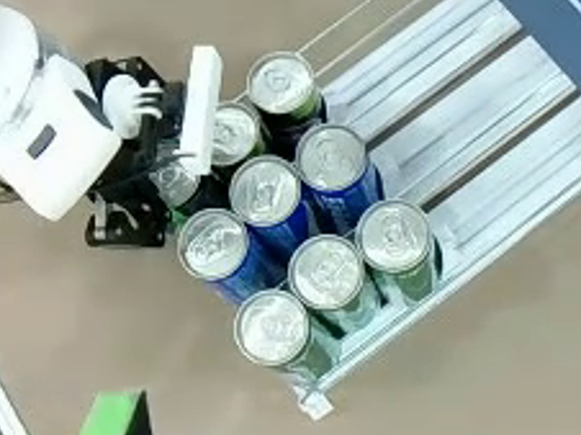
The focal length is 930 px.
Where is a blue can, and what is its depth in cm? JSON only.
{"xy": [340, 176], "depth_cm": 64.7}
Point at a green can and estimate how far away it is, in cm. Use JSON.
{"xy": [397, 240], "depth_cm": 62.9}
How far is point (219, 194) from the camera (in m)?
0.720
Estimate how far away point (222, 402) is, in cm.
74.7
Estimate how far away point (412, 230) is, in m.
0.631
